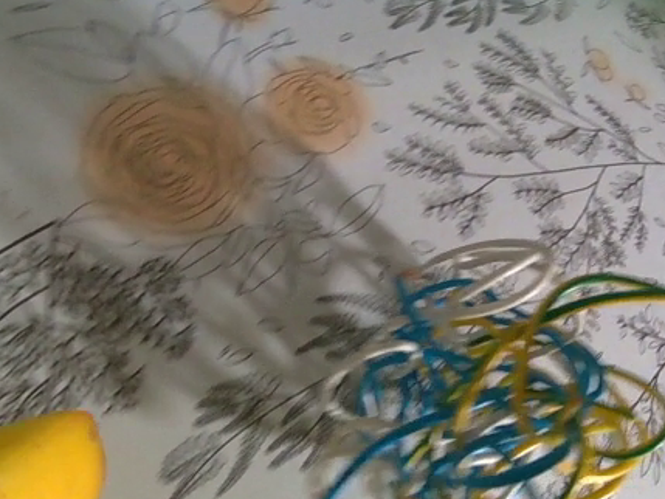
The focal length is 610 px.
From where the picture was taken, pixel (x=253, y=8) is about 6.6 in away.
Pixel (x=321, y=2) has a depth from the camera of 7.0 in.
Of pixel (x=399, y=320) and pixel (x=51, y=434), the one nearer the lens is pixel (x=51, y=434).
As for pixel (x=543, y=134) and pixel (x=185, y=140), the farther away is pixel (x=543, y=134).
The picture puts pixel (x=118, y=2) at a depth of 6.1 in.
